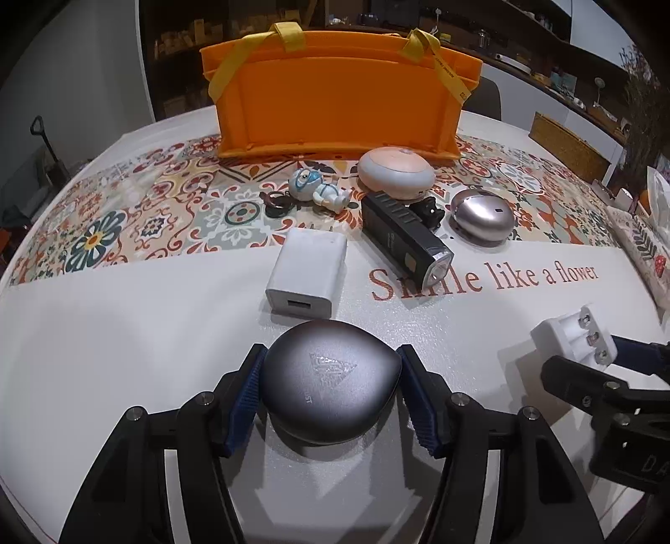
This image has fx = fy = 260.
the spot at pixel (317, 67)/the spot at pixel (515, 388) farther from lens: The spot at pixel (317, 67).
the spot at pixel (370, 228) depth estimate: 7.0 inches.
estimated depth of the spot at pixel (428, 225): 6.2 inches.
